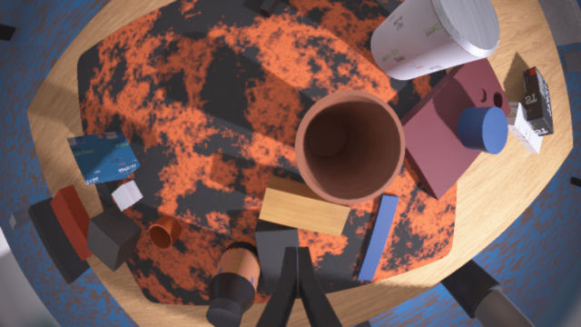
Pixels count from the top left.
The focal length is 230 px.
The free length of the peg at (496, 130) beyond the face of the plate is 0.040 m.
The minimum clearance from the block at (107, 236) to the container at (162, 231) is 0.032 m.
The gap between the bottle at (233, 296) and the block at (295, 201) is 0.055 m.
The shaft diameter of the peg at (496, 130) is 0.049 m.
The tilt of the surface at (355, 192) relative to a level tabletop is 85°.
